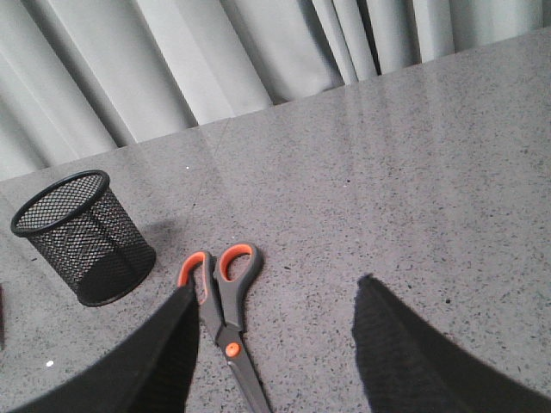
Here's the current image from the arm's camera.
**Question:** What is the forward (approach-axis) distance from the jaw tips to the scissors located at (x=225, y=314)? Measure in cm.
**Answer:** Only counting the approach direction, the scissors located at (x=225, y=314) is forward of the fingertip plane by 16.8 cm.

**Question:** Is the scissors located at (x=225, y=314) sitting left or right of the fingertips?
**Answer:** From the hand's current position, the scissors located at (x=225, y=314) is to the left.

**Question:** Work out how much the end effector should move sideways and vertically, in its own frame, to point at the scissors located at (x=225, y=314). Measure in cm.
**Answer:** The sideways and vertical offset from the gripper's axis to the scissors located at (x=225, y=314) is 3.8 cm to the left and 12.2 cm down.

